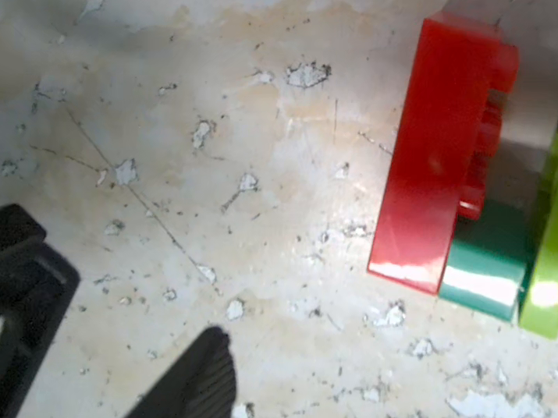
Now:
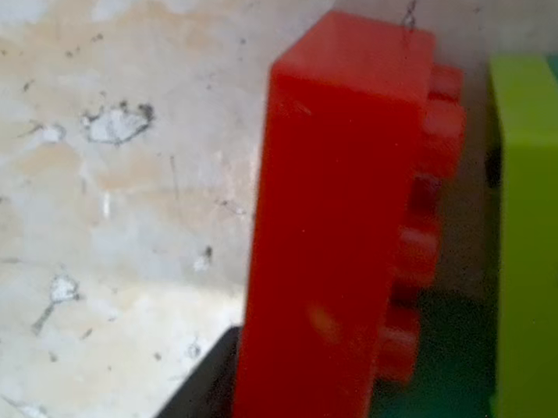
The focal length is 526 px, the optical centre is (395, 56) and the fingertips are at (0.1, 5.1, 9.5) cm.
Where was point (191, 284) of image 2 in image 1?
[332, 188]
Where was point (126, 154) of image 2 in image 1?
[308, 95]
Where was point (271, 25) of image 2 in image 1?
[412, 24]
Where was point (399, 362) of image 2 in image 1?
[472, 207]
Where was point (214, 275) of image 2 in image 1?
[347, 183]
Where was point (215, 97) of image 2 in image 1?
[370, 65]
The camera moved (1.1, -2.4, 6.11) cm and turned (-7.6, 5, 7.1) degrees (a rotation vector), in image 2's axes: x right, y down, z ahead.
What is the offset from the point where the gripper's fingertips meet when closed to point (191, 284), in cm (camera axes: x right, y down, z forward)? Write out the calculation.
Same point in image 1: (332, 188)
Lens distortion: small
Without the rotation = (332, 188) rotated by (7.6, -5, -7.1) degrees = (299, 127)
Disparity in y = 127 - 284 = -157 px
Pixels from centre = 127 - 56 = 71 px
Depth = (focal length * move down - pixels from centre * move ahead) / disparity = (526 * (-2.4) - 71 * 6.11) / (-157) = (-1262.4 - 433.81) / (-157) = -1696.21 / (-157) = 10.8 cm
Right of the camera: about -4.2 cm
Down from the camera: about 4.4 cm
From the fingertips = (right, down, depth) - fingertips = (-4.2, 4.4, 10.8) - (0.1, 5.1, 9.5) = (-4.3, -0.7, 1.3) cm
Would closing now pinch that exact spot? maybe
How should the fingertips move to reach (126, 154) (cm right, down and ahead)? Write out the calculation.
Same point in image 1: (308, 95)
Lens distortion: small
Without the rotation = (308, 95) rotated by (7.6, -5, -7.1) degrees = (262, 39)
Disparity in x = 262 - 126 = 136 px
Pixels from centre = 262 - 395 = -133 px
Depth = (focal length * move right - pixels from centre * move ahead) / disparity = (526 * 1.1 - (-133) * 6.11) / 136 = (578.6 - (-812.63)) / 136 = 1391.23 / 136 = 10.2 cm
Right of the camera = (x - centre x) * depth / focal length = (126 - 395) * 10.2 / 526 = -5.2 cm
Down from the camera = (y - centre y) * depth / focal length = (154 - 56) * 10.2 / 526 = 1.9 cm
From the fingertips = (right, down, depth) - fingertips = (-5.2, 1.9, 10.2) - (0.1, 5.1, 9.5) = (-5.3, -3.2, 0.7) cm
Would closing now pinch that exact spot? no
